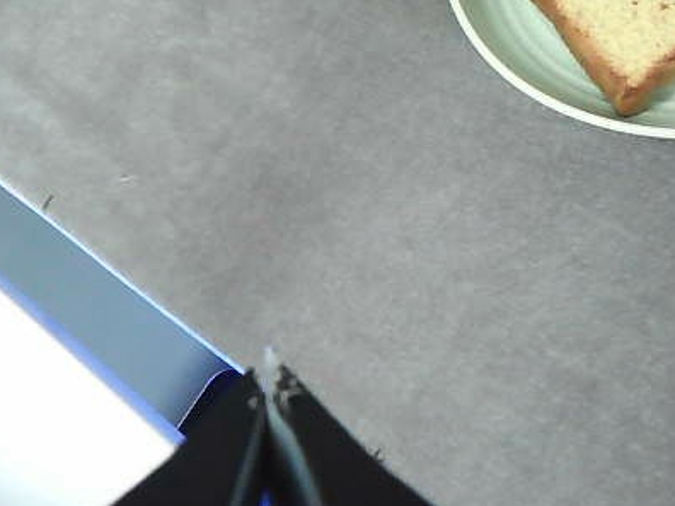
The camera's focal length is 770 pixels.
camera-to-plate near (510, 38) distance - 33.1cm
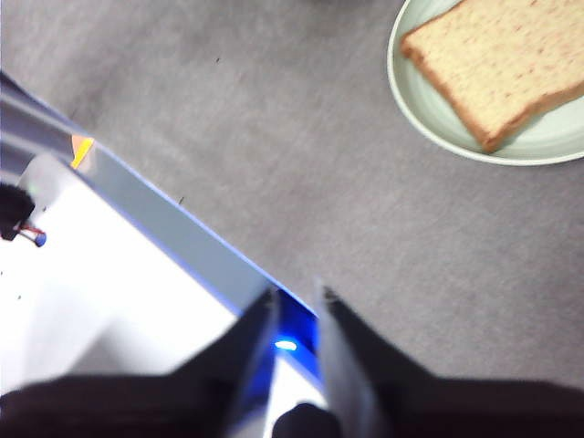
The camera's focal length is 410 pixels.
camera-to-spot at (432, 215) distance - 30.5cm
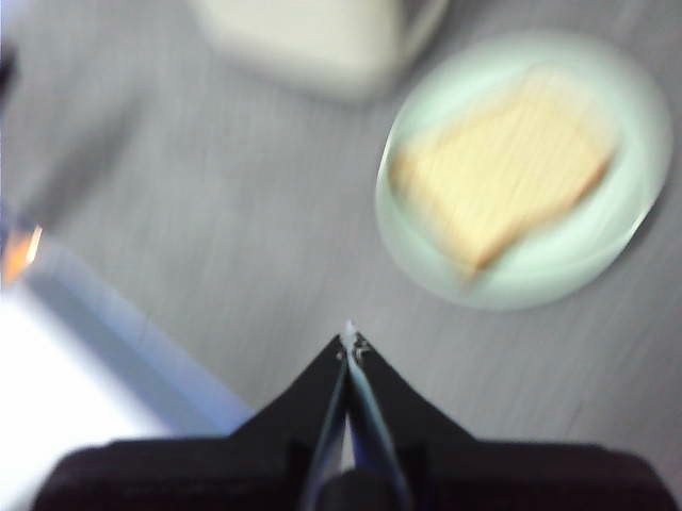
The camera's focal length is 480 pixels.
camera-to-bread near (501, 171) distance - 39.0cm
